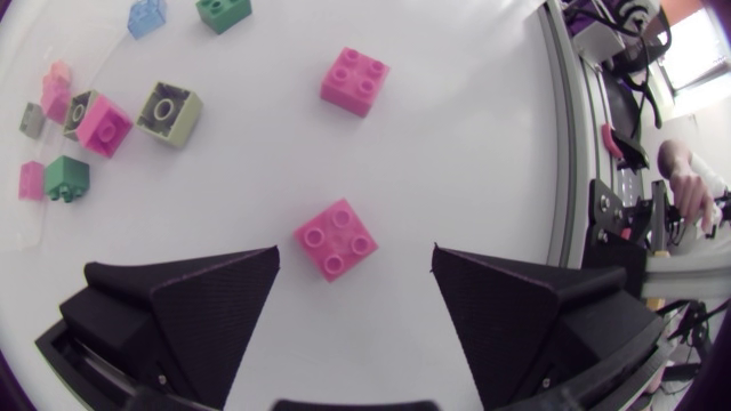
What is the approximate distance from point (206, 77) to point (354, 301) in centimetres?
17.2

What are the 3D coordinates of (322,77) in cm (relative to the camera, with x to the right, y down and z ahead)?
(-2.1, -7.1, 15.6)

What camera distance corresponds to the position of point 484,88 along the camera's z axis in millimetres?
183

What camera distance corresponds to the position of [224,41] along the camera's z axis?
0.482 feet

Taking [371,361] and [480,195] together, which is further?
[480,195]

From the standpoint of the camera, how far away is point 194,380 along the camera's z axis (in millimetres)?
42

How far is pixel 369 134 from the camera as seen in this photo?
156 millimetres

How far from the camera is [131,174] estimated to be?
0.123 m

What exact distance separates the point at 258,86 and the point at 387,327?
170mm

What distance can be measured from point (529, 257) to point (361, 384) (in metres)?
0.158

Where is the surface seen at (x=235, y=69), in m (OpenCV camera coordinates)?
(-0.079, -0.078, 0.146)

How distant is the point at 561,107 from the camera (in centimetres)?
19.6

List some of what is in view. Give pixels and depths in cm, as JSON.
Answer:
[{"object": "olive brick", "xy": [169, 112], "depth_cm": 11.4}, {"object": "pink brick", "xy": [337, 238], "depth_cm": 12.5}, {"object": "table", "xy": [480, 136], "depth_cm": 17.3}]

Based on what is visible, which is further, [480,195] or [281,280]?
[480,195]

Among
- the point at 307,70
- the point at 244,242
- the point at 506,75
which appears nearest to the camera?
the point at 244,242

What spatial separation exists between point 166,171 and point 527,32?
376mm

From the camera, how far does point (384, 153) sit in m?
0.156

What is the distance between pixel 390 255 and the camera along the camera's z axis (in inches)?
5.82
